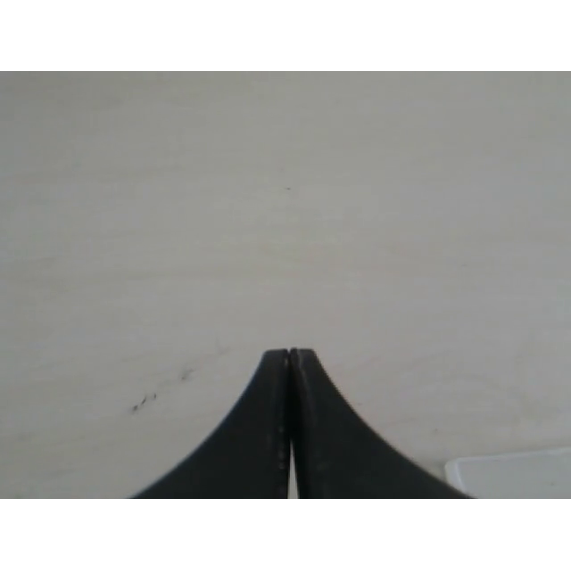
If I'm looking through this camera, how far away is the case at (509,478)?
216 mm
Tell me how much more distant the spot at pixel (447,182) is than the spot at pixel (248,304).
39 mm
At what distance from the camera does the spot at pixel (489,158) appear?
299 mm
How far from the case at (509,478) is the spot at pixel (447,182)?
174 mm
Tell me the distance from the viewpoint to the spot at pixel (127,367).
234 mm
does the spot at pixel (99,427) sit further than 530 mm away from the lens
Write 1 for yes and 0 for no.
0
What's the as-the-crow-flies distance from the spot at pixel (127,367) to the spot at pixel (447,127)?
259 mm
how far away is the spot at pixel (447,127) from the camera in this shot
310 mm
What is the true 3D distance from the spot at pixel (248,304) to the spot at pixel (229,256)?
33 mm
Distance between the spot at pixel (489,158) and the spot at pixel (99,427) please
287 mm
